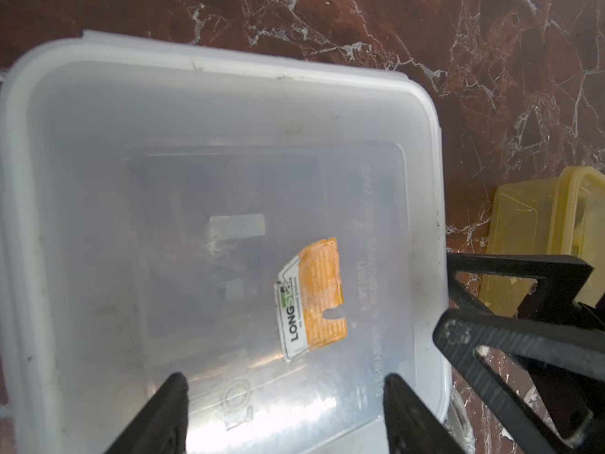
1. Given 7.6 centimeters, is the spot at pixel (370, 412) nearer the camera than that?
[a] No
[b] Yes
[a]
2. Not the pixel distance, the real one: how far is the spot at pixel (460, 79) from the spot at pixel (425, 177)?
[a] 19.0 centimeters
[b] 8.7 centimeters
[a]
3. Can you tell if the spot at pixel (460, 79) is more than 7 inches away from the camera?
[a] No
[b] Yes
[b]
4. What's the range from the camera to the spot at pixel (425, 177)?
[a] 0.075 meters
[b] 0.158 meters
[b]
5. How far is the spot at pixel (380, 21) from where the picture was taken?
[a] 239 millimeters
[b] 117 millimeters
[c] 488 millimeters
[a]
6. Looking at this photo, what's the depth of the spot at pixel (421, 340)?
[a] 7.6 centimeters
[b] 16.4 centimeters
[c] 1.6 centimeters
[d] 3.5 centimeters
[b]
